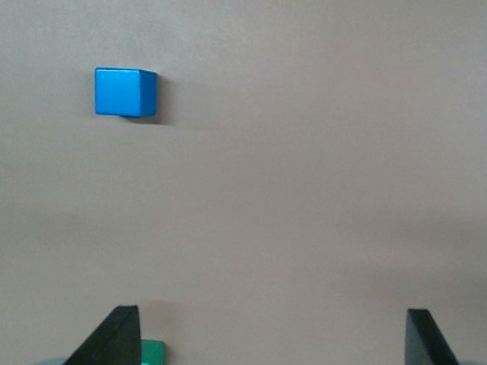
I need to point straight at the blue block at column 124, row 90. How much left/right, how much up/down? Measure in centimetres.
18.2 cm left and 9.2 cm up, then it's aligned.
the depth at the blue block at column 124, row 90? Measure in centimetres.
About 48.1 cm.
